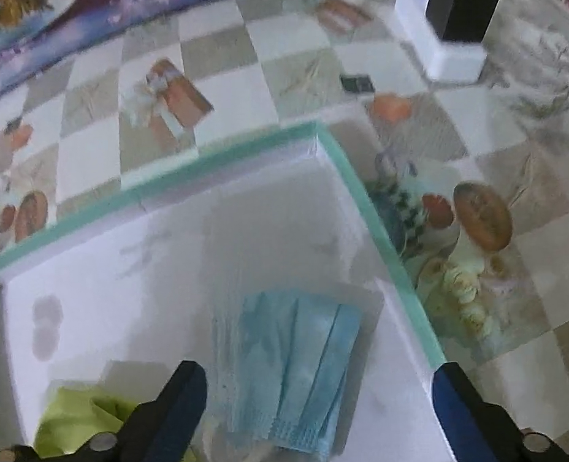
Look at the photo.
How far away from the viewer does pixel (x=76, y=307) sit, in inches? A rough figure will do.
9
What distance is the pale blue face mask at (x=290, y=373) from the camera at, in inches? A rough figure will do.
7
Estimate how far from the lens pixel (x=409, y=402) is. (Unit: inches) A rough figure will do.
7
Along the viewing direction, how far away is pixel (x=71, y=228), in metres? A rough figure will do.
0.22
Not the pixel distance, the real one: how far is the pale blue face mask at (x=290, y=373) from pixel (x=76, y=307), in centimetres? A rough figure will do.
15
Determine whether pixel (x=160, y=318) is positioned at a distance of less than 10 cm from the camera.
Nope.
